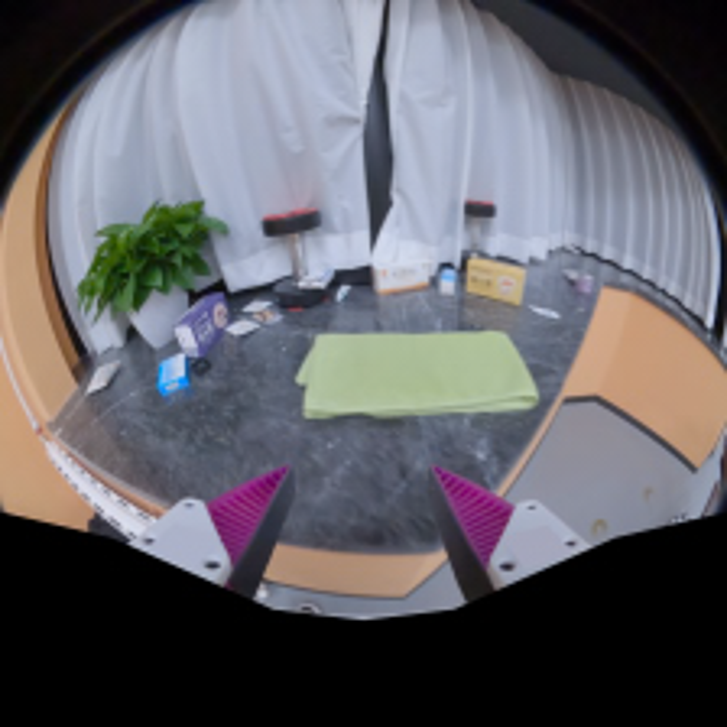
Input: Is the separation between the spot at (150, 485) and the camera under 30 inches?
Output: yep
Input: Of the spot at (342, 533) and the spot at (459, 378), which has the smaller depth?
Output: spot at (342, 533)
Input: I need to know which of the spot at (222, 332) and the spot at (423, 446) is farther from the camera.
Output: spot at (222, 332)
Input: Which object has the greater depth, the spot at (228, 381) or the spot at (417, 144)?
Output: spot at (417, 144)
